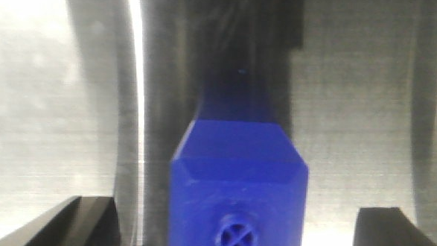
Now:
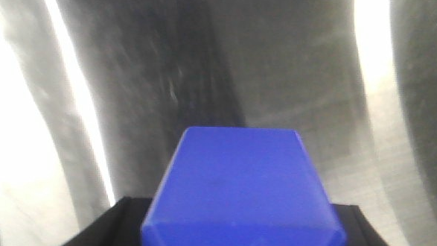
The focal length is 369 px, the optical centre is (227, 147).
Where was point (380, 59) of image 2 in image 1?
out of view
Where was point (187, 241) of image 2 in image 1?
moved
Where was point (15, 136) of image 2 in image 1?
out of view
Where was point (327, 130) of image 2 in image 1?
[435, 160]
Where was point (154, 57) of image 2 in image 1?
out of view
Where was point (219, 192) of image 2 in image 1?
moved
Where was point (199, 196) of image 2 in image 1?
moved
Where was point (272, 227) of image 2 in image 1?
moved
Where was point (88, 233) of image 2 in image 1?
on the gripper
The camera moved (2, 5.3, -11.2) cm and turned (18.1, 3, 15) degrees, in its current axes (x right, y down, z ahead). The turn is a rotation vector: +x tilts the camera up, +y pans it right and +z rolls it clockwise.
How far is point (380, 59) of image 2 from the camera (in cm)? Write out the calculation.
Same point in image 1: out of view, so can't triangulate
Estimated depth ~ 30.6 cm
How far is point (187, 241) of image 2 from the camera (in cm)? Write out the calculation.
Same point in image 1: it moved, so can't triangulate
Estimated depth ~ 7.4 cm
